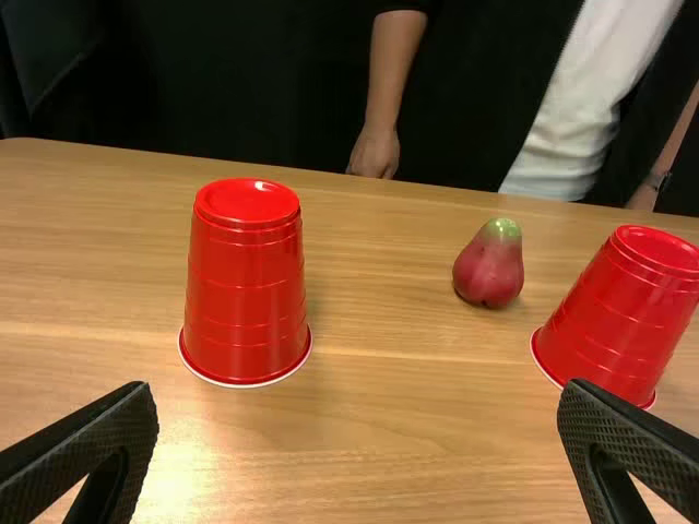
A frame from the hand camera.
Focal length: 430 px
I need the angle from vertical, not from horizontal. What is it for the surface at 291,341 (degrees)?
8
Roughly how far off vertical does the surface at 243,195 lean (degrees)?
89
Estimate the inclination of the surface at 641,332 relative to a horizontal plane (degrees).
77
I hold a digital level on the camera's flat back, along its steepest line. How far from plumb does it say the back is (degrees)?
33
